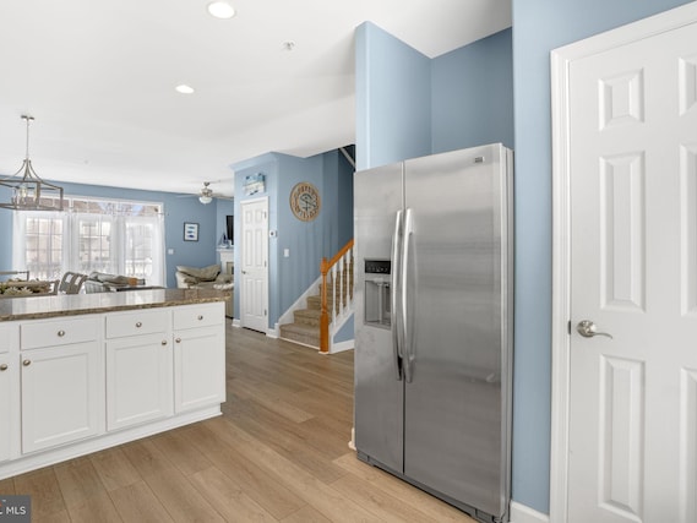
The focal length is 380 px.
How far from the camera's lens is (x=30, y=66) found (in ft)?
9.72

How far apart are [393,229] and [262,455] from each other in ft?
5.34

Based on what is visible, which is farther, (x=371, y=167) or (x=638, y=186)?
(x=371, y=167)

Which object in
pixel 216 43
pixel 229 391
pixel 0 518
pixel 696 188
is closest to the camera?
pixel 696 188

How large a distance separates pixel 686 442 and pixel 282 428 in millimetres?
2247

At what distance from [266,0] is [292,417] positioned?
2850 mm

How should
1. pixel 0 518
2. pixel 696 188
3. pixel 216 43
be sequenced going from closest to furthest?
1. pixel 696 188
2. pixel 0 518
3. pixel 216 43

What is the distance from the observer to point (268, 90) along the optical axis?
3.48 meters

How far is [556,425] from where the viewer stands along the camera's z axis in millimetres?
1681

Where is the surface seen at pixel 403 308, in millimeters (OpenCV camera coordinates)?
(289, 247, 2025)

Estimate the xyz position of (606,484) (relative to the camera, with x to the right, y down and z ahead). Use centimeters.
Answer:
(105, 91, 158)

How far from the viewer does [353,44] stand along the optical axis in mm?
2737

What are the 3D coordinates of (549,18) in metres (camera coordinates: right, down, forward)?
(0.89, -1.08, 1.72)

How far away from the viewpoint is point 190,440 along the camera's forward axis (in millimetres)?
2548

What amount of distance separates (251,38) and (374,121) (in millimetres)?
1064

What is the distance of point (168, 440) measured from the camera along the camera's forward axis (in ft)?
8.33

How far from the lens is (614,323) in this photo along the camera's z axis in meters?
1.56

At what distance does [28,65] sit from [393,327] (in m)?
3.48

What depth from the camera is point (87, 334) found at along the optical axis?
7.48 feet

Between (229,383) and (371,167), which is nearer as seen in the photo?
(371,167)

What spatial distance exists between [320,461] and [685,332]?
1.93 m

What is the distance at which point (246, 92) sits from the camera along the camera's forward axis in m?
3.53
